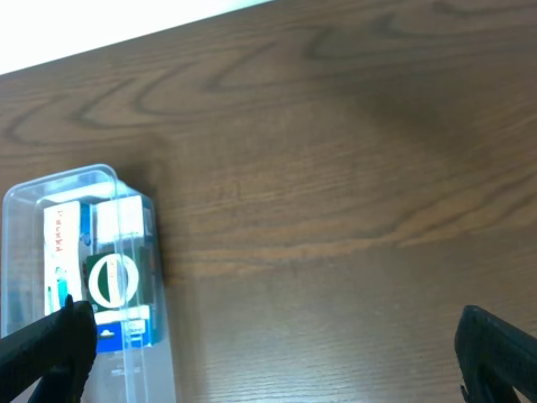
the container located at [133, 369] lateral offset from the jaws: Left by 0.152 meters.
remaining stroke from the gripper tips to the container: 0.201 meters.
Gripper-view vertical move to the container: Down.
